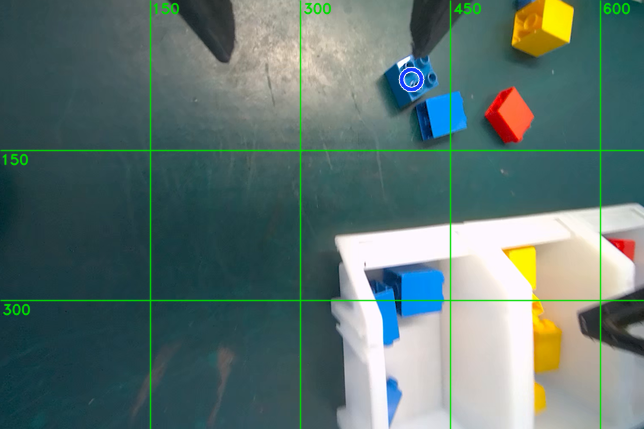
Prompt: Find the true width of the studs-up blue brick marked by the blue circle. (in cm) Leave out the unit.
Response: 3.7

